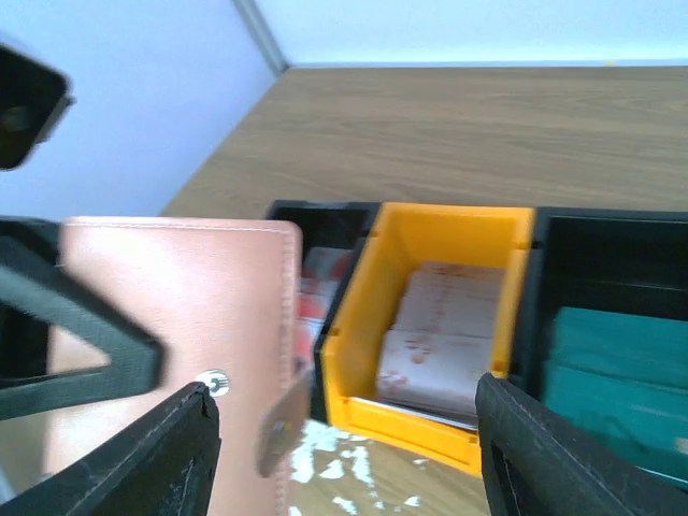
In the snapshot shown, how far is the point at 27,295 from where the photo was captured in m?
0.125

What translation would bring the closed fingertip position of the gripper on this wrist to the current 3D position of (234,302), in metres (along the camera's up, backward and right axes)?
(0.020, -0.036, -0.035)

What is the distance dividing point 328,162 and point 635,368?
1.322 ft

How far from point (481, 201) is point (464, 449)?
0.803 ft

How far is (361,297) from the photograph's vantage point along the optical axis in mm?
318

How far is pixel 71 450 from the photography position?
13.8cm

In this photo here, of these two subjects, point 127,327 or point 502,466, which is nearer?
point 502,466

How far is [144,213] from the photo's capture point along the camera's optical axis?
0.672 meters

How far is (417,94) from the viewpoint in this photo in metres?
0.564

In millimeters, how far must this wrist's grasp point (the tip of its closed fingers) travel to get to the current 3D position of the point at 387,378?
250

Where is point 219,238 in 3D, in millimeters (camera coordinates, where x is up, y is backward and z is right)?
(7, -130, -39)

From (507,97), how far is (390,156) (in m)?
0.152

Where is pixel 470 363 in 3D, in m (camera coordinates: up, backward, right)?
(-0.078, -0.314, 0.093)

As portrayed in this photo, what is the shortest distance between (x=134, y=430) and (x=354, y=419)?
25.4cm

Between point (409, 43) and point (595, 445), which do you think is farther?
point (409, 43)

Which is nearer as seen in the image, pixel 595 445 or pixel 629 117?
pixel 595 445

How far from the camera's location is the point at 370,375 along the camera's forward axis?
338 millimetres

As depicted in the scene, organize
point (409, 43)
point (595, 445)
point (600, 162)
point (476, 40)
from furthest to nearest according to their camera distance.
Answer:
point (409, 43), point (476, 40), point (600, 162), point (595, 445)

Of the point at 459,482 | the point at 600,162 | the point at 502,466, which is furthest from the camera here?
the point at 600,162

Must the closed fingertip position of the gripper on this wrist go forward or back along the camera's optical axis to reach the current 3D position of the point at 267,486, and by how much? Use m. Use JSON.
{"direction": "forward", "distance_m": 0.042}

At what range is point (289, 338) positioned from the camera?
0.435 feet

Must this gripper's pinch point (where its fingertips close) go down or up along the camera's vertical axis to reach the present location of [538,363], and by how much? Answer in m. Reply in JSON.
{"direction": "down", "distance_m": 0.035}

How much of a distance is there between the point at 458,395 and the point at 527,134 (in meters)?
0.293

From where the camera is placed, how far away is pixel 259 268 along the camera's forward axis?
0.131 metres

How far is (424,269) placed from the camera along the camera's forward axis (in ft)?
1.247

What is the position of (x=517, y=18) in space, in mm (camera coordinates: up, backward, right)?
(286, -493, 204)

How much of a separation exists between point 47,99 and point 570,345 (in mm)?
319
